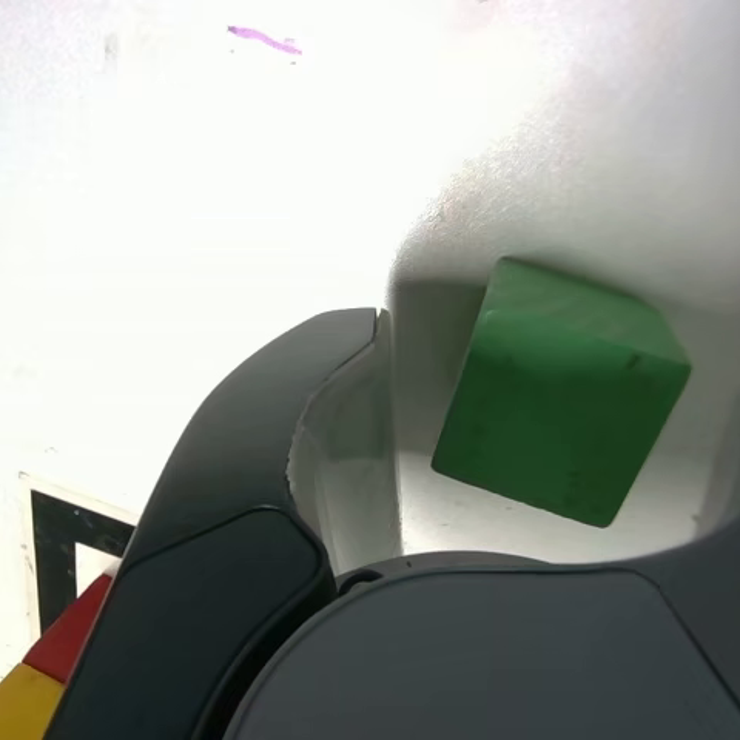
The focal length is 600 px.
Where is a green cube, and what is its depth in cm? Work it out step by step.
Position in the image: (575, 373)
Edges: (466, 362), (662, 427)
Size in the image = √((662 - 466)² + (427 - 362)²) = 206 px
Physical size ≈ 3.9 cm
Depth = focal length × physical size / size in the image = 600 × 3.9 / 206 = 11.4 cm
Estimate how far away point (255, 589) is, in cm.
6.5
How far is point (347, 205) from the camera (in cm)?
15.2
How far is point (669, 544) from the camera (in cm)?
16.8
